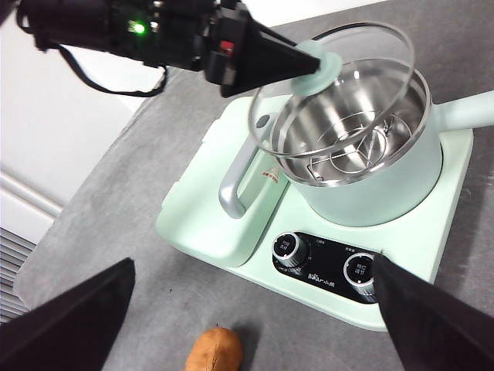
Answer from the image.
the knob near <289, 246> from gripper fingertips	250 mm
the potato alignment move from the gripper's centerline	Left by 39 mm, down by 233 mm
axial distance tip to the potato	184 mm
